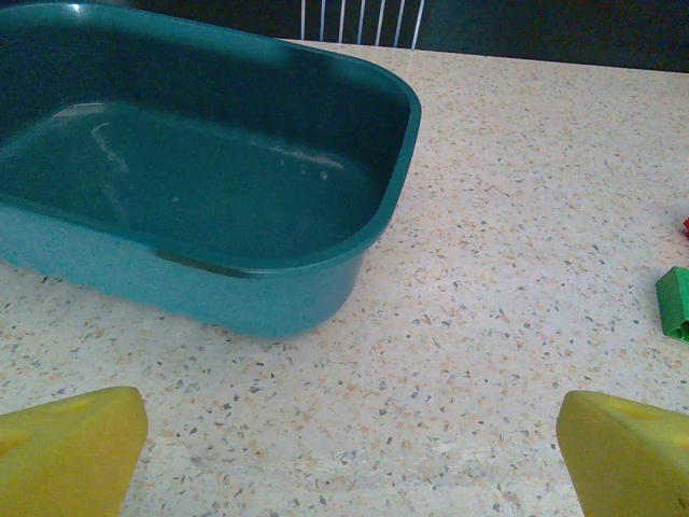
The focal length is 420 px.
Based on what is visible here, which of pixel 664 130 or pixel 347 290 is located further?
pixel 664 130

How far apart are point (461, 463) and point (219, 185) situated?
19.2 cm

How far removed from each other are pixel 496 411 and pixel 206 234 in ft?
0.54

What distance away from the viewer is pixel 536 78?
0.40m

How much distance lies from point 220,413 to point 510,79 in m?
0.39

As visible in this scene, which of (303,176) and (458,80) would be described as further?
(458,80)

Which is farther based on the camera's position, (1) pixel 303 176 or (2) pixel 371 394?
(1) pixel 303 176

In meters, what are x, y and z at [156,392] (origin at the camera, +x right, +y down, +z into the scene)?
(-0.075, 0.054, 0.166)

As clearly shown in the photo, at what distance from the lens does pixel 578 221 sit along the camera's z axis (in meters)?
0.26

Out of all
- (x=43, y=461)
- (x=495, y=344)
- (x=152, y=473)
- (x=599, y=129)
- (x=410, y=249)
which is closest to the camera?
(x=43, y=461)

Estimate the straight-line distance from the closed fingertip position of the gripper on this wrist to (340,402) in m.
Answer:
0.08

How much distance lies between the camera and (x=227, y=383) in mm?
172

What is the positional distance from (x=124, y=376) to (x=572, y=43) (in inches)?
19.11

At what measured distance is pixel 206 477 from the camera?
14.8 centimetres

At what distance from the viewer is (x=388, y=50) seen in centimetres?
40.9

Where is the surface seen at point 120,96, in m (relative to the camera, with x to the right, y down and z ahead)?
(-0.151, -0.109, 0.279)

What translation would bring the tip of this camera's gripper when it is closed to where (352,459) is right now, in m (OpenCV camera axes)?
(0.002, 0.042, 0.064)

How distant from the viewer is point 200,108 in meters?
0.27

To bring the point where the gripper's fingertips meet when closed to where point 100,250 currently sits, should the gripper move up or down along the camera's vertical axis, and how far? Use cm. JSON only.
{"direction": "up", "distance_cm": 3.7}

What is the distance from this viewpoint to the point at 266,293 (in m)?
0.15

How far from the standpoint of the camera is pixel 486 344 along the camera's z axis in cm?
19.7

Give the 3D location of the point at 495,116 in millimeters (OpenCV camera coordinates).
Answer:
(124, -116, 343)

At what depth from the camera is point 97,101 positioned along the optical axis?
27.9 cm

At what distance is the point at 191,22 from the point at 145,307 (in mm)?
169

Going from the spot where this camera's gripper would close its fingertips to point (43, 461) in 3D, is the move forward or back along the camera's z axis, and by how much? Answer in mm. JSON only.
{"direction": "back", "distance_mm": 28}

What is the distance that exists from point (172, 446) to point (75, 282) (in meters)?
0.09

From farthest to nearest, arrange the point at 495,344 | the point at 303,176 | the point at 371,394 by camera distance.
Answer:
the point at 303,176, the point at 495,344, the point at 371,394
